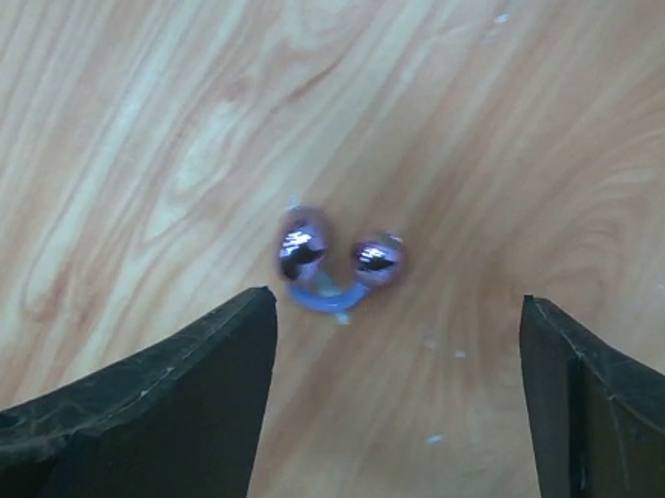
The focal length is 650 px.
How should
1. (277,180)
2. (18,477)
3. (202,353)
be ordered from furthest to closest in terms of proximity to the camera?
(277,180)
(202,353)
(18,477)

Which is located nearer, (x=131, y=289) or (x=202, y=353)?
(x=202, y=353)

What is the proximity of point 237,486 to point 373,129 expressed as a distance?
3.25 inches

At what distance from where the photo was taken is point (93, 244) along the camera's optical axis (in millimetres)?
169

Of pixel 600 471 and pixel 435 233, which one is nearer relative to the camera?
pixel 600 471

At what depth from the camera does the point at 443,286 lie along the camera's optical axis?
161 mm

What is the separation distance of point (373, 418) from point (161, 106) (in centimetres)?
9.4

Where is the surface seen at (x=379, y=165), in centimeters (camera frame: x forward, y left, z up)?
(15.5, -1.2, 2.0)

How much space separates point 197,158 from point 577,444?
10.9 cm

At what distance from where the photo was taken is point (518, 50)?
0.476ft

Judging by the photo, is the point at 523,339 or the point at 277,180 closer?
the point at 523,339

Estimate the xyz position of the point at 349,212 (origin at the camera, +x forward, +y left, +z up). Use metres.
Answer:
(0.159, -0.005, 0.009)

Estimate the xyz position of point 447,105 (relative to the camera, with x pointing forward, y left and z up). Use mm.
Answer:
(150, -27, 34)

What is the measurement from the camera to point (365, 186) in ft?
0.515

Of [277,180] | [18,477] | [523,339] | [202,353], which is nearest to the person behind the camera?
[18,477]

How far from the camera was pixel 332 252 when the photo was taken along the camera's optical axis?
0.531ft

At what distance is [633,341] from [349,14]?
0.350 feet

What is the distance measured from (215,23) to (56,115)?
44 millimetres

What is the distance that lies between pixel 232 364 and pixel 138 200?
0.199ft

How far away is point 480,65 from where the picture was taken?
0.147 meters

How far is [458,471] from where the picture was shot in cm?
17.2

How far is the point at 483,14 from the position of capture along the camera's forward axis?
144mm

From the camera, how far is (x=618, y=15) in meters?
0.140
